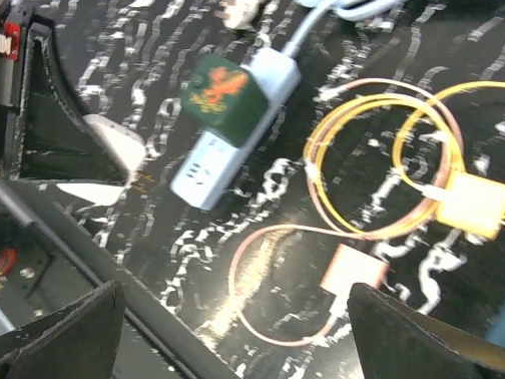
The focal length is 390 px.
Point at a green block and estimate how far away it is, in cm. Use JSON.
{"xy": [223, 98], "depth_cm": 33.3}
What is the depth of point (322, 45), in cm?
39.8
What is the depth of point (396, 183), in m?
0.351
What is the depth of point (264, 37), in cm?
42.6
